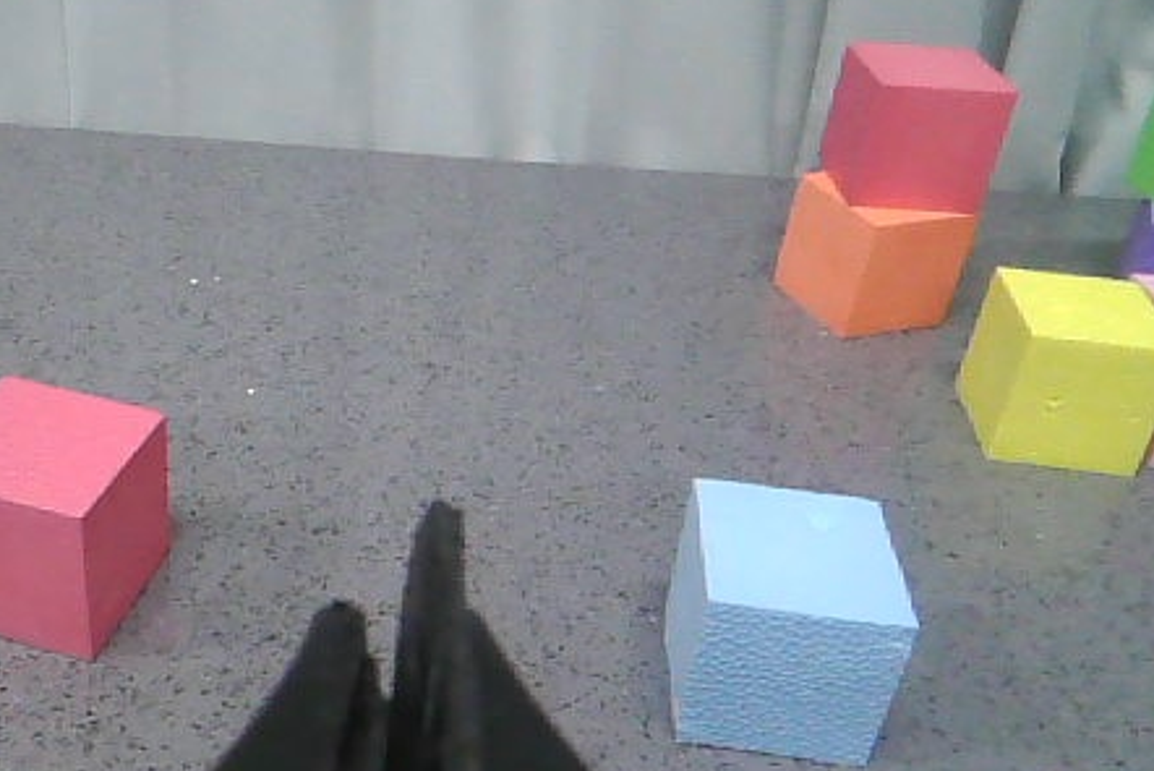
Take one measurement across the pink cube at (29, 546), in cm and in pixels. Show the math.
Actual span ≈ 8.3 cm
Endpoints: (8, 637), (66, 390)
Span in pixels = √((66 − 8)² + (637 − 390)²) = 254 px
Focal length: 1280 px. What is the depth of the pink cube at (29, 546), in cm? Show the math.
Depth = focal length × actual span / span in pixels = 1280 × 8.3 / 254 = 41.8 cm
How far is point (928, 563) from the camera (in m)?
0.484
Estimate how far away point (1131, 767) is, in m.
0.406
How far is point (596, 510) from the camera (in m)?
0.498
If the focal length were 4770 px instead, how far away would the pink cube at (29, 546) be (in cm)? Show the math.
Depth = focal length × actual span / span in pixels = 4770 × 8.3 / 254 = 155.9 cm
